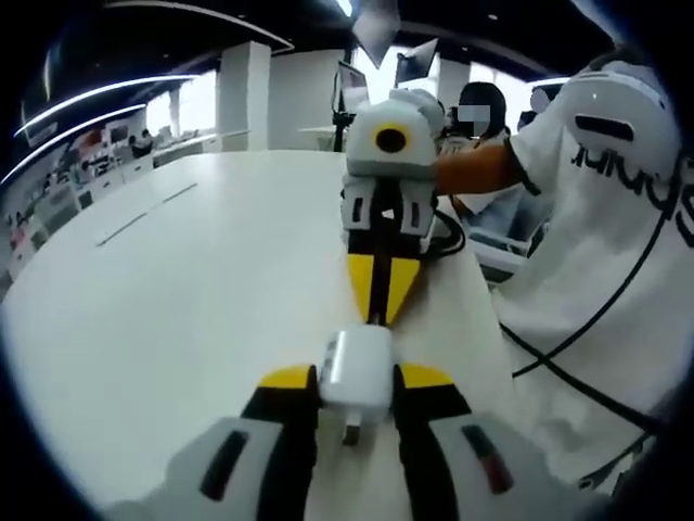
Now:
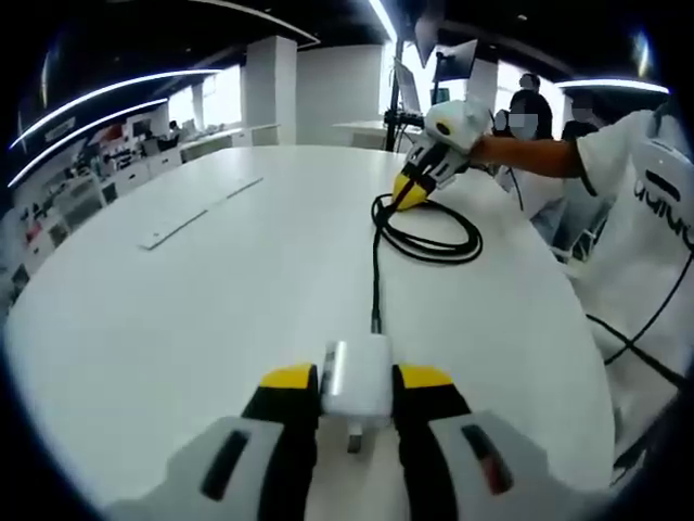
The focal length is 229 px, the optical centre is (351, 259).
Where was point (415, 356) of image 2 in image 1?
[228, 319]
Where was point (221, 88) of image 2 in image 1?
[197, 94]
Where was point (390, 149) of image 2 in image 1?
[339, 149]
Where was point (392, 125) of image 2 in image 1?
[340, 126]
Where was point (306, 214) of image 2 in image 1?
[212, 211]
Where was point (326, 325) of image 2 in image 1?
[180, 291]
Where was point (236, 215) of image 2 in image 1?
[164, 215]
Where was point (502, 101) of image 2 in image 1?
hidden
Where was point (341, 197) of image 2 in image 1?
[249, 195]
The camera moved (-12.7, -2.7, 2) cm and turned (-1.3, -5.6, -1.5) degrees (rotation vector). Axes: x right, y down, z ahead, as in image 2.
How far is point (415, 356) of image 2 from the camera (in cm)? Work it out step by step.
In image 1: (228, 319)
Lens distortion: too large to triangulate
Depth ≈ 14.6 cm
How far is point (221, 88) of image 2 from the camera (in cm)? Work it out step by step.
In image 1: (197, 94)
Lens distortion: too large to triangulate
Depth ≈ 345.8 cm
